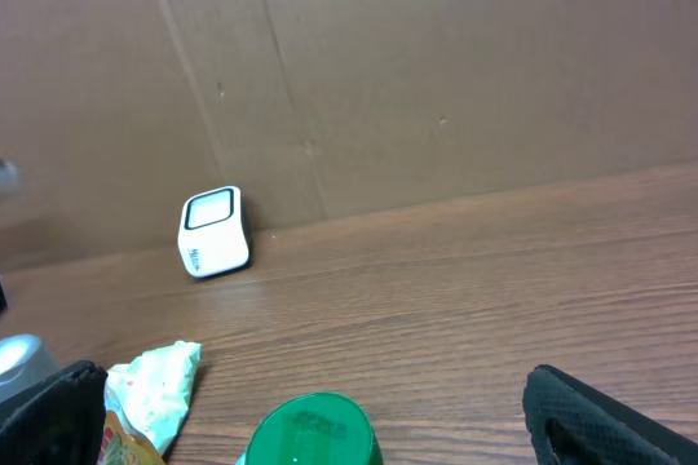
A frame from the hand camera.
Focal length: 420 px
Prompt: The green-lidded jar: still ahead of the fingertips after they advance 3 cm in the direction they face?
Response: Yep.

Prompt: In the wrist-mounted camera's picture, how far above or below the tool's aim does the green-lidded jar appear (cm)? A rough figure will do. Just the number. Positive means down.
Response: 11

